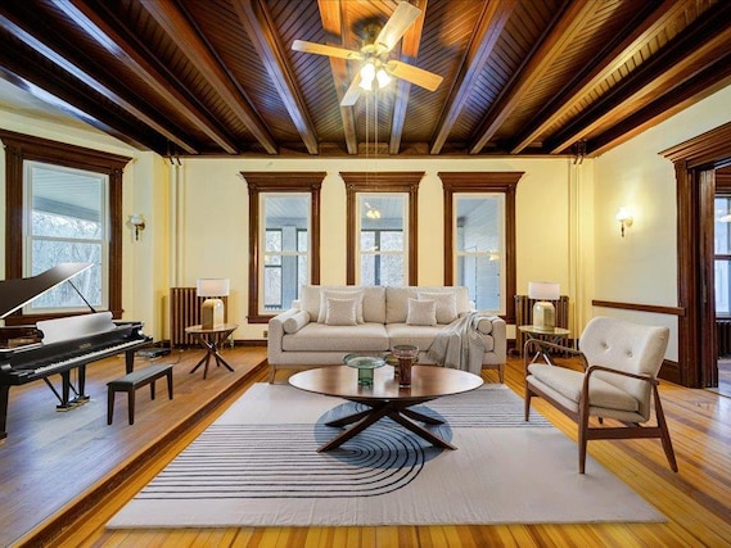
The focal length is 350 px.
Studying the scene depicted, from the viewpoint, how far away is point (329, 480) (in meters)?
2.02

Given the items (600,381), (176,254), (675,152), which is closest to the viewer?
(600,381)

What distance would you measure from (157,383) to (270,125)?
133 inches

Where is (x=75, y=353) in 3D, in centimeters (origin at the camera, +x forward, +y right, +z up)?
(271, -216, -59)

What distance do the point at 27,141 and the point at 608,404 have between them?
6.31 m

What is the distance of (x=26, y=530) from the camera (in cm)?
163

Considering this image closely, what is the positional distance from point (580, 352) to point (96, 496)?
3.22 meters

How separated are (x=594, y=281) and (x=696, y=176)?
193cm

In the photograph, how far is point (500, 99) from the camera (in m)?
3.80

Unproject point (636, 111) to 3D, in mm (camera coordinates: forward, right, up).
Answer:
(3939, 3135, 1884)

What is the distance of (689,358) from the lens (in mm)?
3527

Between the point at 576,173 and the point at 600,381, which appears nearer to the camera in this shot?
the point at 600,381

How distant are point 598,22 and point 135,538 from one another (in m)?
4.34

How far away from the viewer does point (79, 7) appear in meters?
2.39

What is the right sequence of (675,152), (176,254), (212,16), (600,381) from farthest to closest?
1. (176,254)
2. (675,152)
3. (212,16)
4. (600,381)

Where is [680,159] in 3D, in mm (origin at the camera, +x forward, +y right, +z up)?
(3593, 3336, 1211)

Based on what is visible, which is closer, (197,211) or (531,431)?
(531,431)

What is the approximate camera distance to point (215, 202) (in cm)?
544

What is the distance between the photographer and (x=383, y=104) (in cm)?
407

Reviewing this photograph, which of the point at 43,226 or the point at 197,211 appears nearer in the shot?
the point at 43,226

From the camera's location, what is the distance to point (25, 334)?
2.87 m

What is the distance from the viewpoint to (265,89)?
12.3 feet

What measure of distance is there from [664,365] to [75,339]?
5689 millimetres
